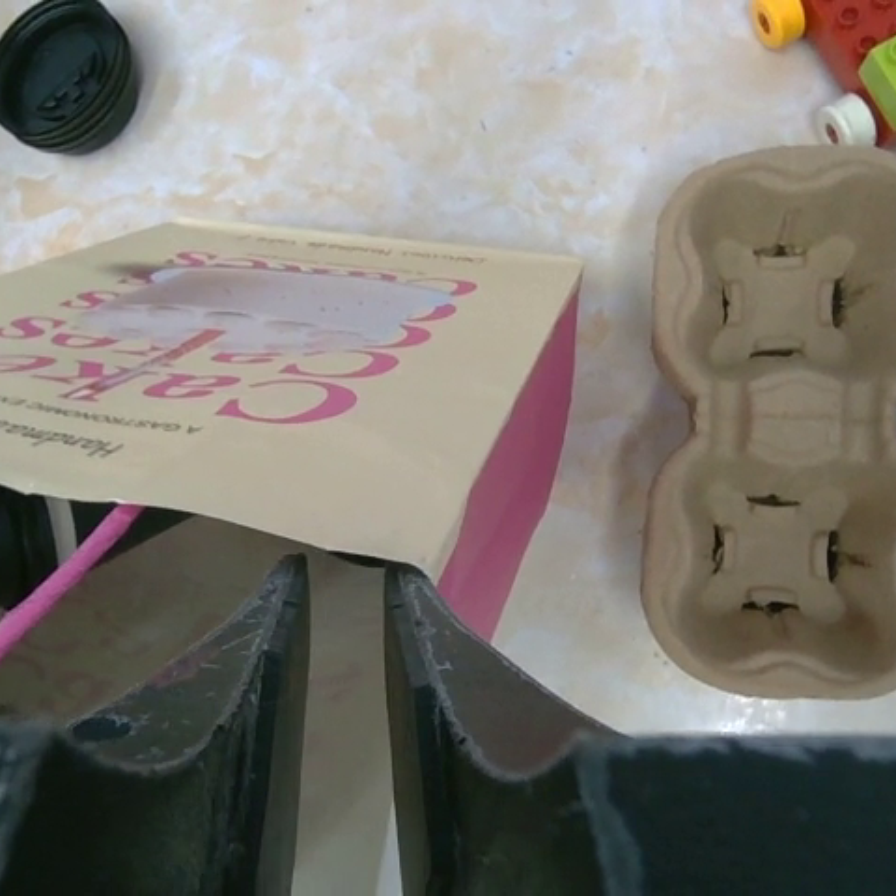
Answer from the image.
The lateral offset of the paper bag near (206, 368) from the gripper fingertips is 3.8cm left.
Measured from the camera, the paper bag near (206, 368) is 21.2cm away.
